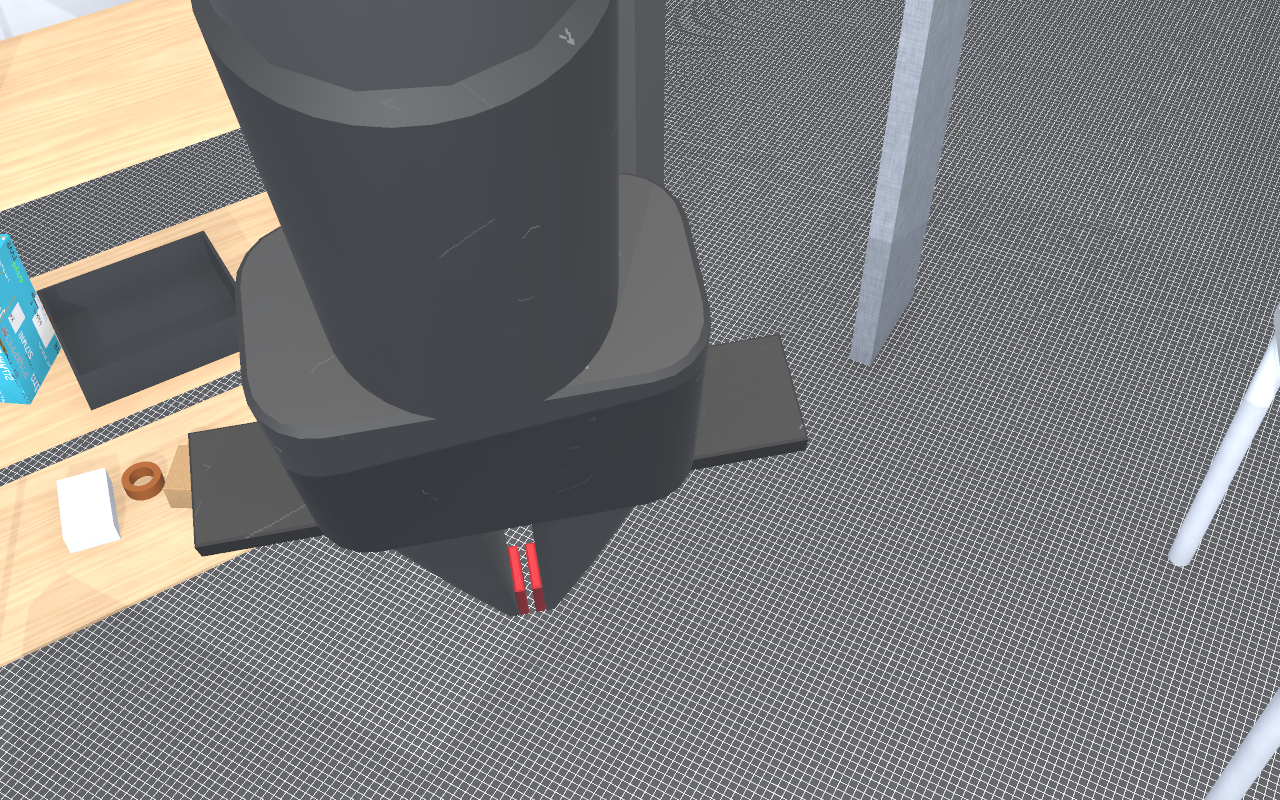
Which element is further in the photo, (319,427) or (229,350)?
(229,350)

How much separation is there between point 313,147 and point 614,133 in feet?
0.13

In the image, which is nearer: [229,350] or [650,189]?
[650,189]

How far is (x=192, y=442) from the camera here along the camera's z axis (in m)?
0.25

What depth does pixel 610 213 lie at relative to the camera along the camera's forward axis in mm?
176

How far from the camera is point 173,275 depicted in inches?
63.75

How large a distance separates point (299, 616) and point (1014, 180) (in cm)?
134.0

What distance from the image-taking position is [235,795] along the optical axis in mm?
1506

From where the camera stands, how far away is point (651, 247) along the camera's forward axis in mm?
213

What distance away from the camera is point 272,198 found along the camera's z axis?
16.2 cm

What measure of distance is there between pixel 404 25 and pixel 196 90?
133.9 centimetres

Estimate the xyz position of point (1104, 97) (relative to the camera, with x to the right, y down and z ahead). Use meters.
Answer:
(0.821, -0.535, 2.382)

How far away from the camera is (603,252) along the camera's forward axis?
180 millimetres

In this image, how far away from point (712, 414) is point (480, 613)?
4.747ft

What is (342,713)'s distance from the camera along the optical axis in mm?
1574

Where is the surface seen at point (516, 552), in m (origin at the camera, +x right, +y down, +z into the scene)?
(-0.030, 0.037, 0.327)

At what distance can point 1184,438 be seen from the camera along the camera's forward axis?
1.85 meters

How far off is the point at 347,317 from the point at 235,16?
5.2 centimetres

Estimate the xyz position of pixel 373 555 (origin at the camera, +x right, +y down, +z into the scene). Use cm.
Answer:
(-34.1, 19.9, 172.6)

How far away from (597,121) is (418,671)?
4.997 ft

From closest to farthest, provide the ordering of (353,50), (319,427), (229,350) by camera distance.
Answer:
(353,50) < (319,427) < (229,350)

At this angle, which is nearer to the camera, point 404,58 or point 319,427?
point 404,58

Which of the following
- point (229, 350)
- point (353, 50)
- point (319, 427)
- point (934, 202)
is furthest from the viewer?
point (934, 202)
